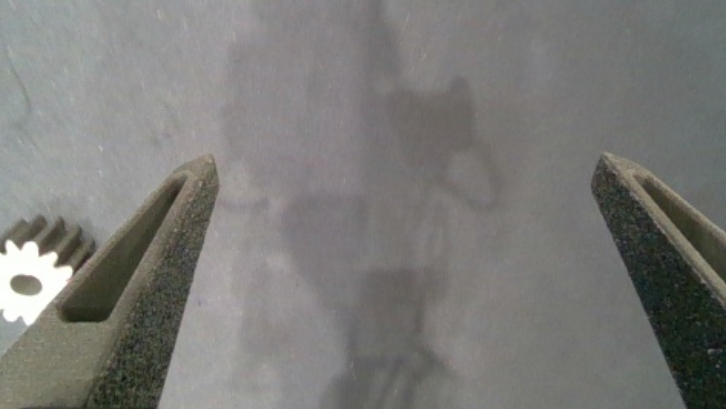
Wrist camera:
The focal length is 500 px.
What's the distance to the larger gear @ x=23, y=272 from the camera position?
25.4cm.
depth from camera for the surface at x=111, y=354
7.1cm.
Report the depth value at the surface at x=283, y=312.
31.4cm.
